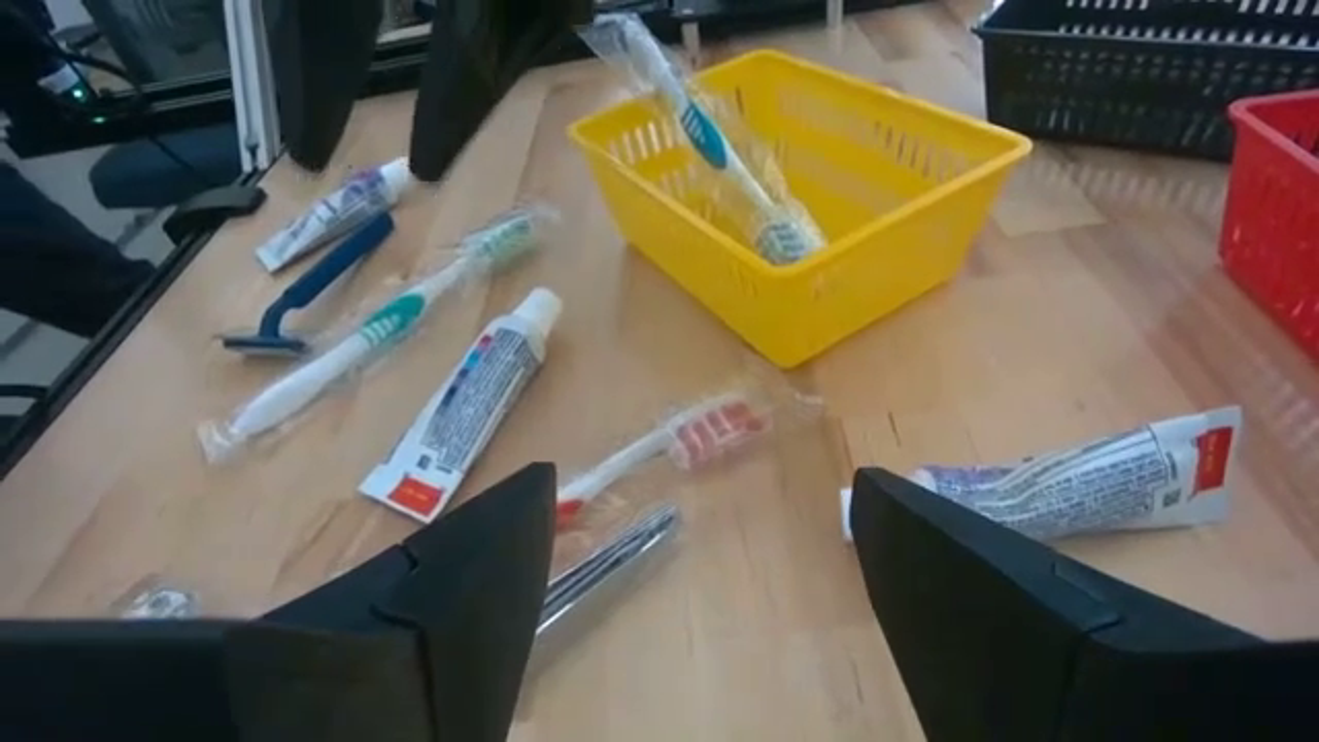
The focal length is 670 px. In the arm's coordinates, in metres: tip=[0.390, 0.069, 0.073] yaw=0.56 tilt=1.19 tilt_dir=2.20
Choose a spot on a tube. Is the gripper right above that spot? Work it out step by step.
Tube: pixel (415, 483)
Going straight down, the gripper lands at: (755, 703)
Error right in the picture ≈ -0.110 m
Error up in the picture ≈ 0.080 m
Picture right, in the arm's axes = (cos(yaw), sin(yaw)) = (cos(0.56), sin(0.56)) = (0.847, 0.531)
Picture up, in the arm's axes = (-sin(yaw), cos(yaw)) = (-0.531, 0.847)
Move = error right × picture right + error up × picture up = -0.110 × (0.847, 0.531) + 0.080 × (-0.531, 0.847) = (-0.136, 0.009) m
New position = tip + move = (0.390, 0.069) + (-0.136, 0.009) = (0.254, 0.078) m
Distance to move = √((-0.136)² + 0.009²) = 0.136 m
Lined up (within 0.02 m)? 0.136 ≥ 0.02, so no
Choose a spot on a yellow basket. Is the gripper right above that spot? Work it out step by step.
Yellow basket: pixel (895, 165)
Going straight down, the gripper lands at: (755, 703)
Error right in the picture ≈ 0.081 m
Error up in the picture ≈ 0.196 m
Picture right, in the arm's axes = (cos(yaw), sin(yaw)) = (cos(0.56), sin(0.56)) = (0.847, 0.531)
Picture up, in the arm's axes = (-sin(yaw), cos(yaw)) = (-0.531, 0.847)
Move = error right × picture right + error up × picture up = 0.081 × (0.847, 0.531) + 0.196 × (-0.531, 0.847) = (-0.035, 0.209) m
New position = tip + move = (0.390, 0.069) + (-0.035, 0.209) = (0.355, 0.278) m
Distance to move = √((-0.035)² + 0.209²) = 0.212 m
Lined up (within 0.02 m)? 0.212 ≥ 0.02, so no
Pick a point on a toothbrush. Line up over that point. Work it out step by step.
Toothbrush: pixel (505, 240)
Going straight down, the gripper lands at: (755, 703)
Error right in the picture ≈ -0.096 m
Error up in the picture ≈ 0.215 m
Picture right, in the arm's axes = (cos(yaw), sin(yaw)) = (cos(0.56), sin(0.56)) = (0.847, 0.531)
Picture up, in the arm's axes = (-sin(yaw), cos(yaw)) = (-0.531, 0.847)
Move = error right × picture right + error up × picture up = -0.096 × (0.847, 0.531) + 0.215 × (-0.531, 0.847) = (-0.195, 0.131) m
New position = tip + move = (0.390, 0.069) + (-0.195, 0.131) = (0.195, 0.200) m
Distance to move = √((-0.195)² + 0.131²) = 0.235 m
Lined up before the move (within 0.02 m)? 0.235 ≥ 0.02, so no
